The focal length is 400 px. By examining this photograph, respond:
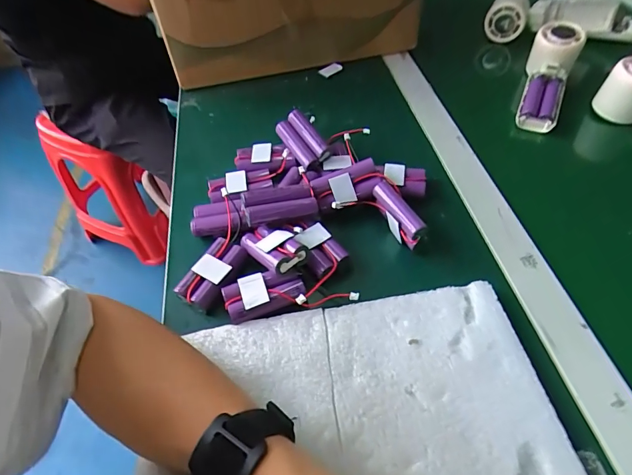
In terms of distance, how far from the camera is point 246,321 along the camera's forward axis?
32.8 centimetres

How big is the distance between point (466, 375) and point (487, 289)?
7.9cm

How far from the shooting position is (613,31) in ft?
1.860

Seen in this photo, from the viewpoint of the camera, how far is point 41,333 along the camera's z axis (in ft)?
0.751

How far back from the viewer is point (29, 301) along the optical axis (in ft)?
0.786

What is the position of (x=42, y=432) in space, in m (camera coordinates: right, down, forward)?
(-0.167, 0.119, 0.245)

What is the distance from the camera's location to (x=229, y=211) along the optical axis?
0.385 m

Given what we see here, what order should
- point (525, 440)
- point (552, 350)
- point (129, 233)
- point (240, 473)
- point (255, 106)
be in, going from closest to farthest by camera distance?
1. point (240, 473)
2. point (525, 440)
3. point (552, 350)
4. point (255, 106)
5. point (129, 233)

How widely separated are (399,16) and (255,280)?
1.430 ft

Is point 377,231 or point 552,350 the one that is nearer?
point 552,350

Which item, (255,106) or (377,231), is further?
(255,106)

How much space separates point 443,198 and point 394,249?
0.079m

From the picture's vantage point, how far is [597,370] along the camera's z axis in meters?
0.298

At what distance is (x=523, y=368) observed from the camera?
29.2cm

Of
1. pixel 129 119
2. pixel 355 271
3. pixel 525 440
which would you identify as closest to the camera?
pixel 525 440

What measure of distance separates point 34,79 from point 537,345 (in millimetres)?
1059

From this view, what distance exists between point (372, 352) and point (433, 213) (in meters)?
0.165

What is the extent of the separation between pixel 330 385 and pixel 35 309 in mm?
195

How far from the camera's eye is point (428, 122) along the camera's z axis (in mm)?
487

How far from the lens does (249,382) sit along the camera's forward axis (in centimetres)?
29.4

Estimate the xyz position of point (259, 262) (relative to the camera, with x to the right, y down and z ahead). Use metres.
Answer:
(-0.050, 0.022, 0.355)

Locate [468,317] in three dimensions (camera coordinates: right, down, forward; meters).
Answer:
(0.120, 0.063, 0.317)

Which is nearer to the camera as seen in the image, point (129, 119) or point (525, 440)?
point (525, 440)
